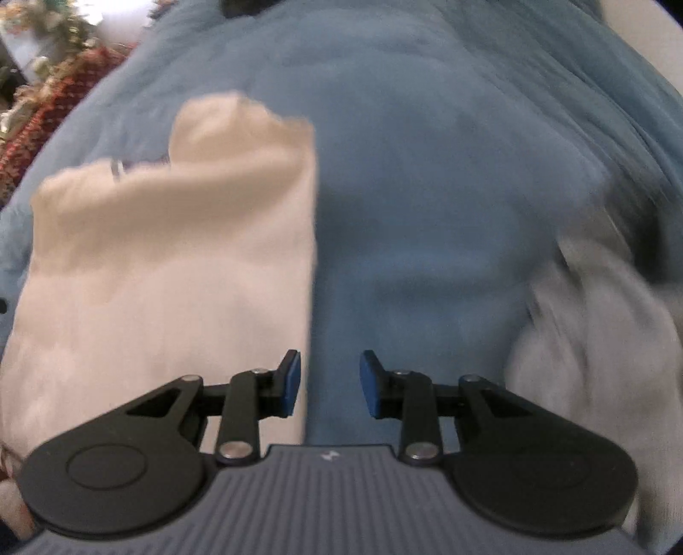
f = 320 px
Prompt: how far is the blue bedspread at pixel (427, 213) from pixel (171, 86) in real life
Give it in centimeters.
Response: 75.0 centimeters

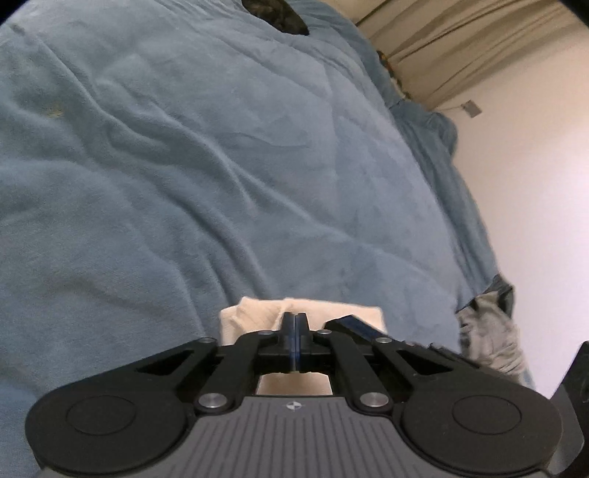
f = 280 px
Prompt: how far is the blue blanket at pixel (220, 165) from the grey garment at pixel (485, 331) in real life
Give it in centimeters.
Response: 48.0 centimeters

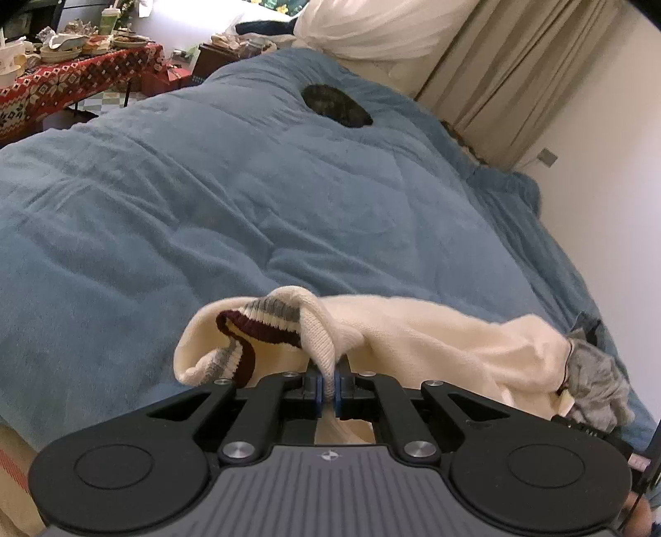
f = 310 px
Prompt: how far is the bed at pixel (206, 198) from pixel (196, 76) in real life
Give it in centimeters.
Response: 165.0 centimeters

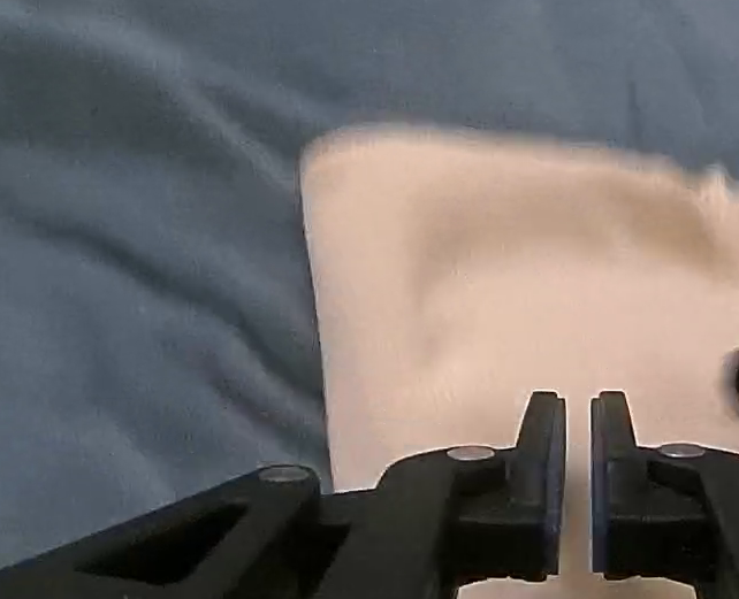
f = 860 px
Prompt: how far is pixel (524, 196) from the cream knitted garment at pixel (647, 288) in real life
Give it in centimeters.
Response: 4.2 centimeters

